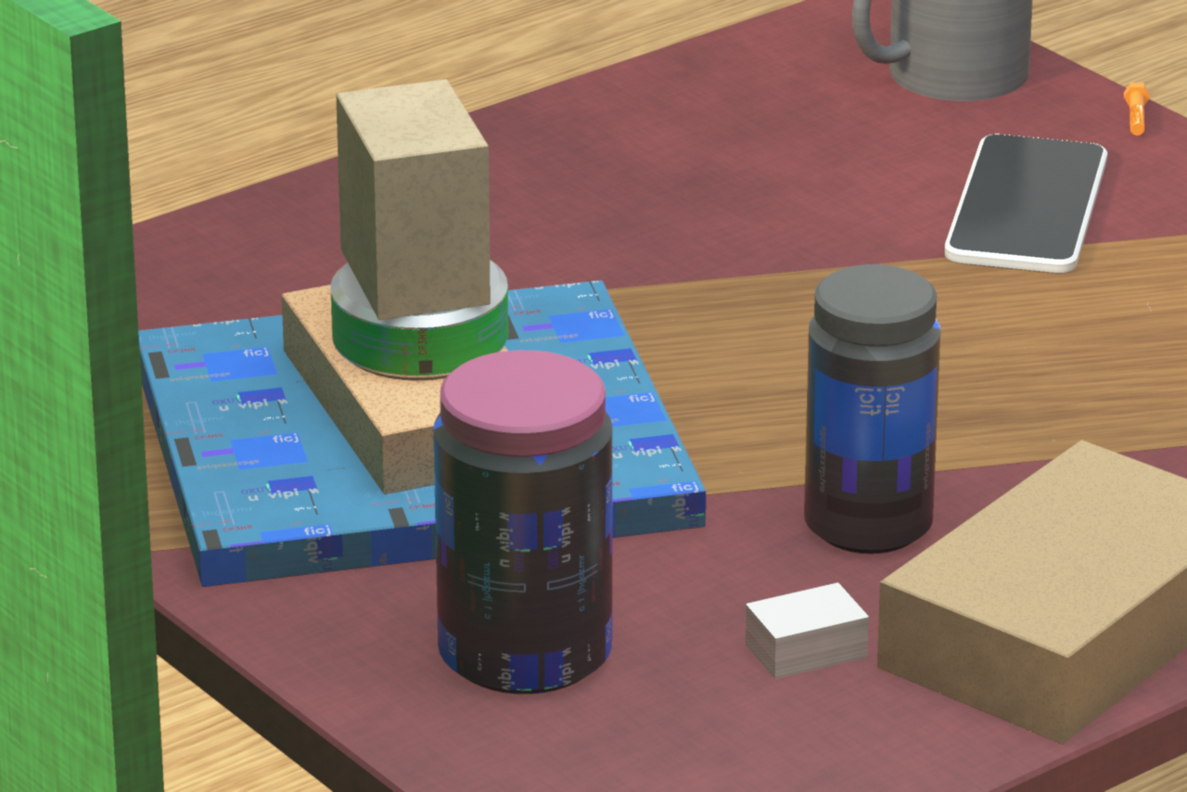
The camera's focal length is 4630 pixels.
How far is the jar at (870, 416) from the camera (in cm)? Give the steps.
True size: about 13.5 cm
Edge pixels: (865, 553), (877, 264)
Apparent size = sqrt((877 - 865)^2 + (553 - 264)^2) = 289 px
Distance from the camera = focal length * true size / apparent size = 4630 * 13.5 / 289 = 216.3 cm
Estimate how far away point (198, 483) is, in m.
2.187
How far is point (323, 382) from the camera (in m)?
2.241
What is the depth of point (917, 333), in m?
2.118
